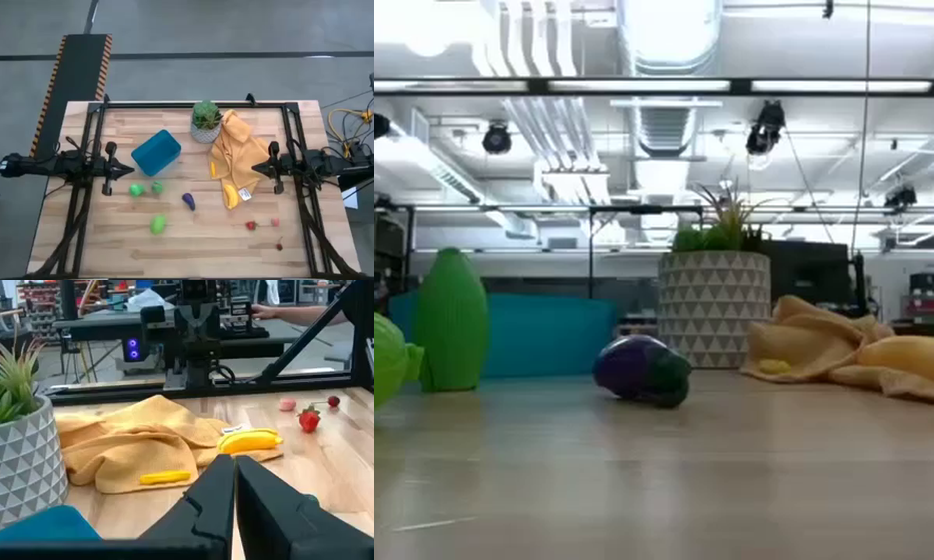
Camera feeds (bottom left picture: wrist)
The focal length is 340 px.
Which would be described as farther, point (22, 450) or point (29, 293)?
point (29, 293)

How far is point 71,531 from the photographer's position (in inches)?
11.72

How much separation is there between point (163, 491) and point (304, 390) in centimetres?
44.8

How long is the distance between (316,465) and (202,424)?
7.26 inches

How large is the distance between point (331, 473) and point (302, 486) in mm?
50

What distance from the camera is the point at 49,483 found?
0.40 meters

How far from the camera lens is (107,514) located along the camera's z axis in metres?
0.38

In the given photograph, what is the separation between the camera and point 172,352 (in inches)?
30.30

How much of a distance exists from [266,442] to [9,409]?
0.32m

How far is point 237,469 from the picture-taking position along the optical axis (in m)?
0.10

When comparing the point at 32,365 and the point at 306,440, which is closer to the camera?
the point at 32,365

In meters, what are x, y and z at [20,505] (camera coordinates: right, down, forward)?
(-0.180, 0.093, 0.379)

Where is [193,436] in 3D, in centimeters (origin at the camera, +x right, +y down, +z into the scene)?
(1.0, 2.4, 51.0)

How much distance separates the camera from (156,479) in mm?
429

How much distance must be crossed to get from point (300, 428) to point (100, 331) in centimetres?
77.0

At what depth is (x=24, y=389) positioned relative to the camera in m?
0.38

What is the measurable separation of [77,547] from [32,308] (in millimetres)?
4225

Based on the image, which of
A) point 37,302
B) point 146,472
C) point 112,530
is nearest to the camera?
point 112,530

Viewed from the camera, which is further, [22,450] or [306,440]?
[306,440]

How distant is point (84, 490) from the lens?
0.44 metres

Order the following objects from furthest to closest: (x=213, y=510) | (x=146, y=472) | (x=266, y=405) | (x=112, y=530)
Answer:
(x=266, y=405)
(x=146, y=472)
(x=112, y=530)
(x=213, y=510)

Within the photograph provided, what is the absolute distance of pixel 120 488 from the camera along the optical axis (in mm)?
425

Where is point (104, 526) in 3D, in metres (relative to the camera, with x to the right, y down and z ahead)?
(-0.085, 0.111, 0.362)
